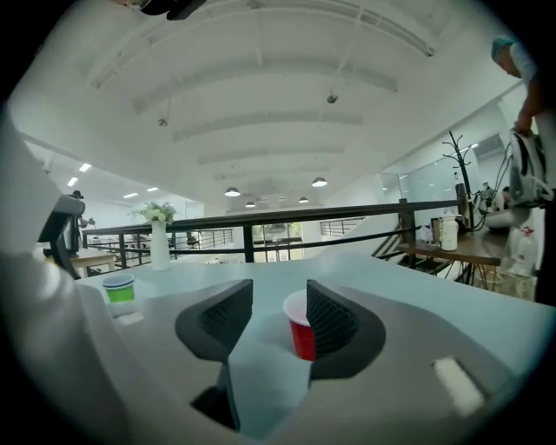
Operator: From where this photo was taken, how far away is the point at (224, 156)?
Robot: Roughly 445 cm.
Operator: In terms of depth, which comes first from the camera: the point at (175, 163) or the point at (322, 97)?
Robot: The point at (322, 97), by the look of it.
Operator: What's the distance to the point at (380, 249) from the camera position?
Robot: The camera is 237 cm from the point at (380, 249).
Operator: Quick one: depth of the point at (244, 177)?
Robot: 592 cm from the camera.
